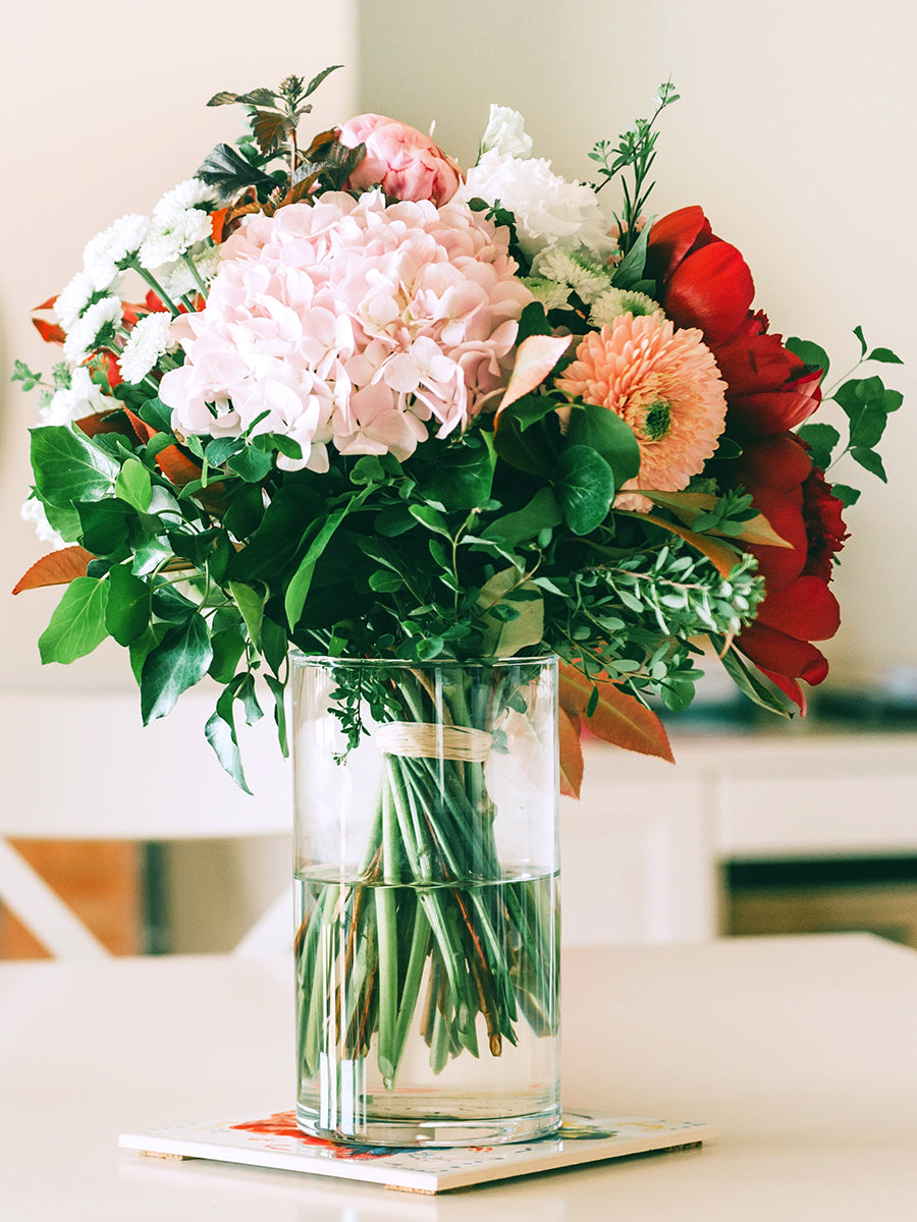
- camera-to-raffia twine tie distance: 0.909 m
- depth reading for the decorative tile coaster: 0.897 m
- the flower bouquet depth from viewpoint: 0.873 m
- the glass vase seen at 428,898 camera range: 0.917 m
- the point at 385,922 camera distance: 0.918 m
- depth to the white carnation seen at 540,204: 0.931 m
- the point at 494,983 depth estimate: 0.921 m
